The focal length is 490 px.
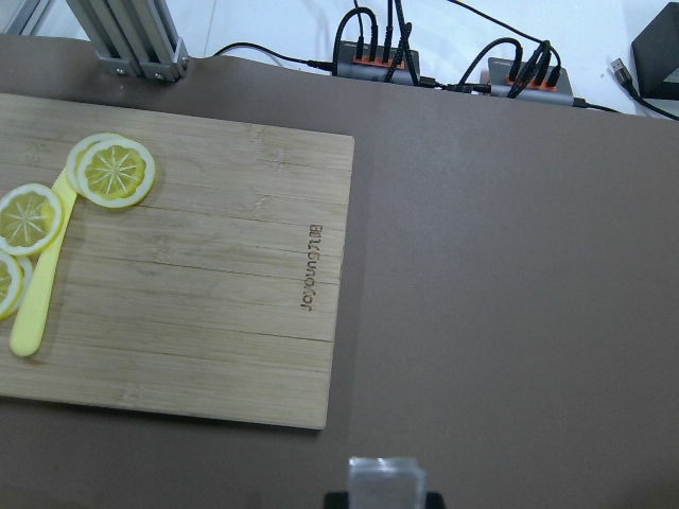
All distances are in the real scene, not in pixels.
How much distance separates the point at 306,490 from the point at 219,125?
0.981ft

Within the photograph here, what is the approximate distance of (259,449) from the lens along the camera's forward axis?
0.366 m

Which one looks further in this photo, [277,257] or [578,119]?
[578,119]

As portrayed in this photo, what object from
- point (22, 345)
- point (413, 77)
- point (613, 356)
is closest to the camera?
point (22, 345)

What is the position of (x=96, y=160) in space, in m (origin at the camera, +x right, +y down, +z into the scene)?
(-0.195, -0.073, 0.390)

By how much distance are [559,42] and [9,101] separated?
1.956 ft

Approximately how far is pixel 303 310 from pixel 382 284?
0.230ft

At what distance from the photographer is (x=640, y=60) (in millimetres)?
590

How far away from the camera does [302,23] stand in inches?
23.23

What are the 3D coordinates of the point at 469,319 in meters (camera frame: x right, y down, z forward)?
(0.105, 0.055, 0.402)

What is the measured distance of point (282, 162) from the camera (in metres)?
0.411

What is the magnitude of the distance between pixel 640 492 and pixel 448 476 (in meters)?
0.150

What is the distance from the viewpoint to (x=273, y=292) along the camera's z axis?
0.382m

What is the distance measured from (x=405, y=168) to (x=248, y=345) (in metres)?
0.203

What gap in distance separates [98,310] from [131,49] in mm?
215

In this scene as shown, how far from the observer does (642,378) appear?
39.7 centimetres

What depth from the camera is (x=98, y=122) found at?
0.410 meters

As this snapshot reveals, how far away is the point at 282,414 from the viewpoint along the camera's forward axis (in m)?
0.360

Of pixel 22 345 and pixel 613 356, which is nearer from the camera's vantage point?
pixel 22 345

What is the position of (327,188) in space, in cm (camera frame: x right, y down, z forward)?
(-1.1, -5.4, 40.7)

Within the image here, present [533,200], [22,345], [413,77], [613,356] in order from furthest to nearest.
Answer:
[413,77] → [533,200] → [613,356] → [22,345]

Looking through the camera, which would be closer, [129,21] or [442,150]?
[129,21]

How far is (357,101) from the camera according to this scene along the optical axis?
44.8cm
